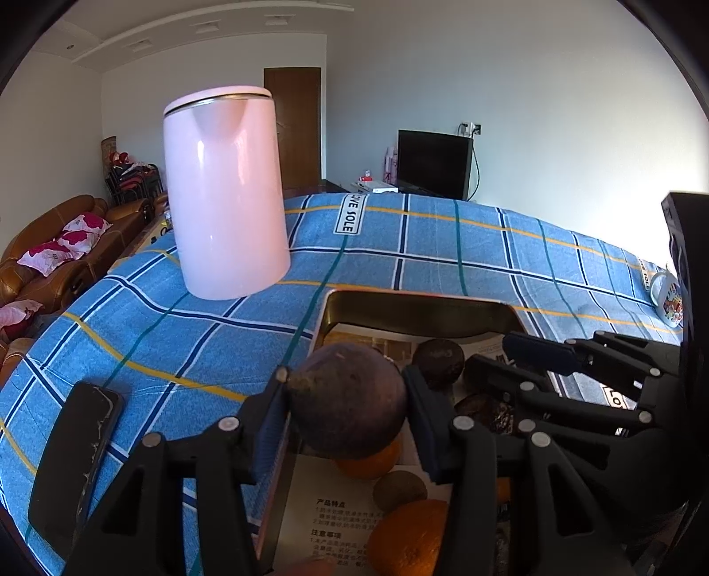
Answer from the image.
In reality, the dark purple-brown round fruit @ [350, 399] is 0.04 m wide.
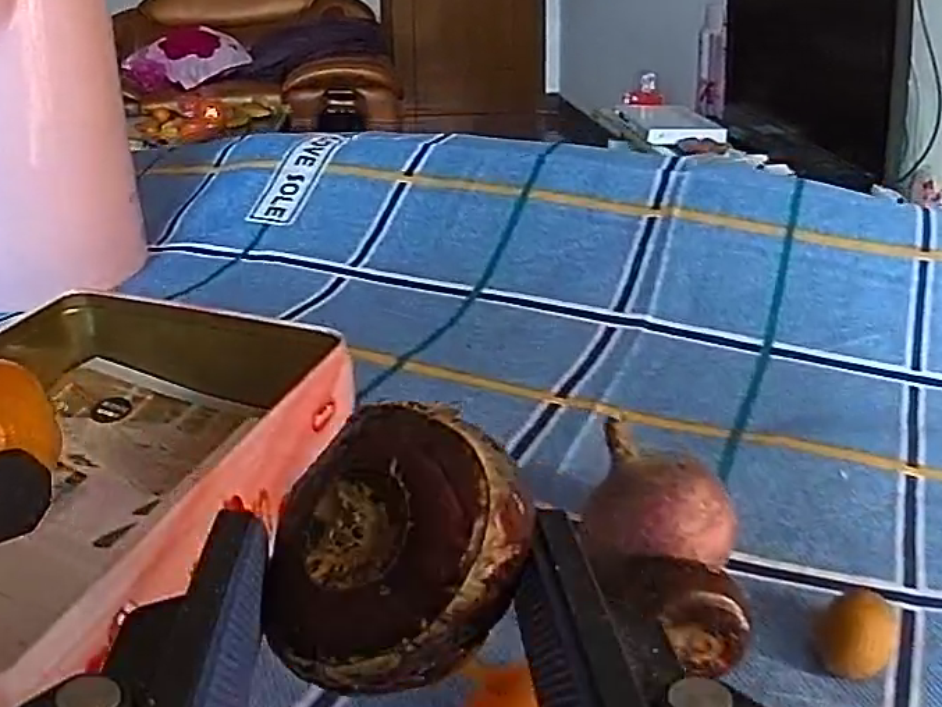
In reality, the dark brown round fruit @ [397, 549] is 0.04 m wide.
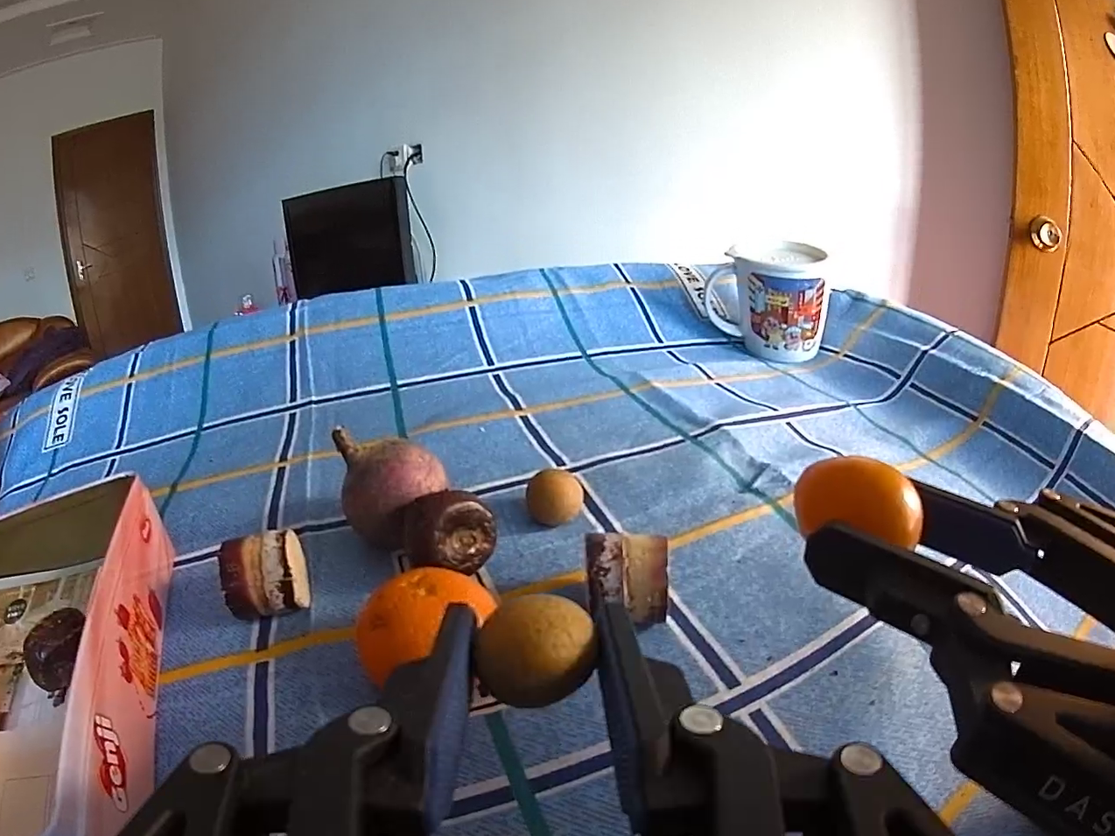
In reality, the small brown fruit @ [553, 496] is 0.03 m wide.
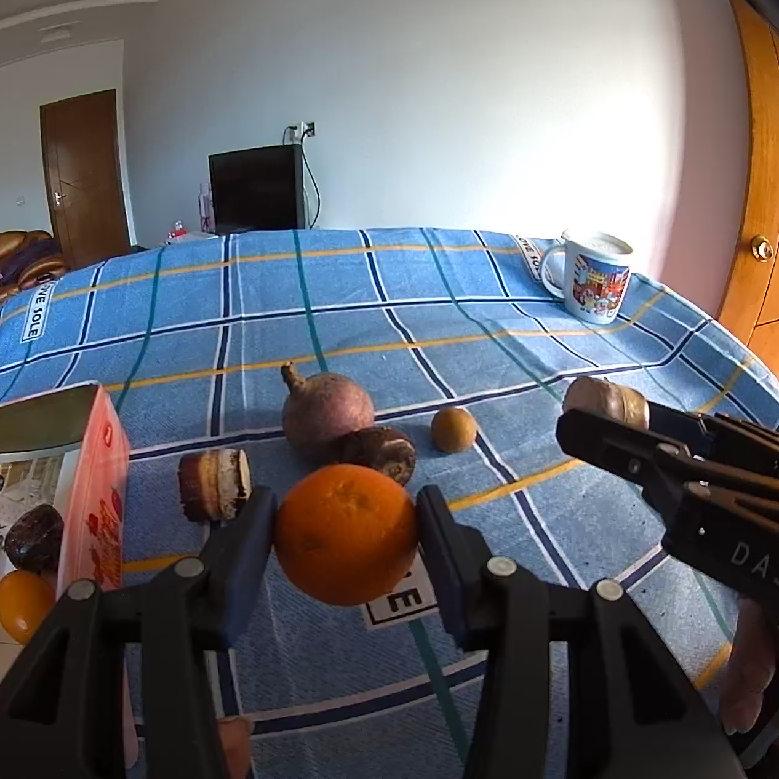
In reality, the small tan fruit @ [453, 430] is 0.03 m wide.
